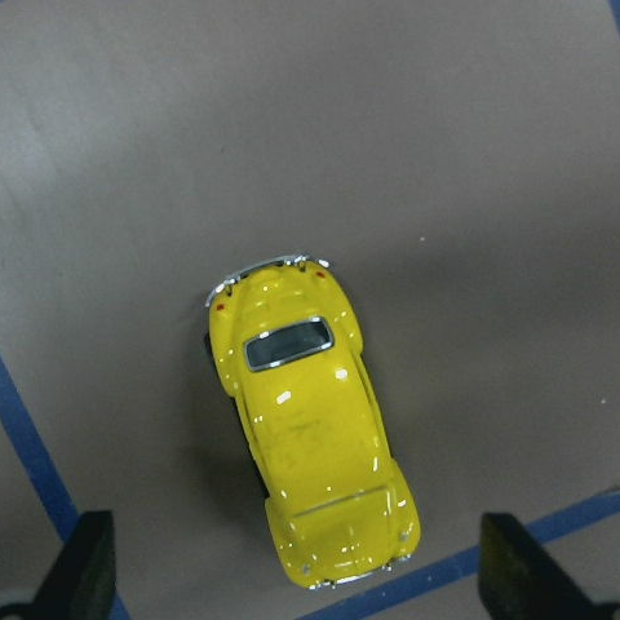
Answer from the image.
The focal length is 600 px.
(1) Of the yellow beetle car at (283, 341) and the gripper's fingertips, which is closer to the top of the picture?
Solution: The yellow beetle car at (283, 341).
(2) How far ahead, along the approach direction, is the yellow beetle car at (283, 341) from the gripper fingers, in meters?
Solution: Approx. 0.019 m.
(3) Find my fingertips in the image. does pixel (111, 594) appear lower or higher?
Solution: Lower.
